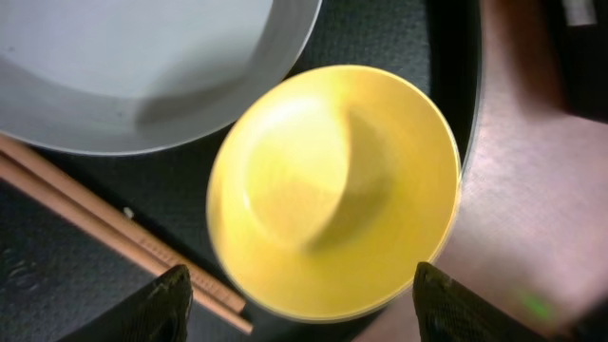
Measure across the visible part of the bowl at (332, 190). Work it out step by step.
True size: about 11.8 cm
Edge pixels: (206, 203), (457, 203)
Size in pixels = 457 - 206 = 251 px
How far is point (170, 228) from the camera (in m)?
0.172
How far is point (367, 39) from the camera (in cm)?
17.2
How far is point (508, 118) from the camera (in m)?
0.211
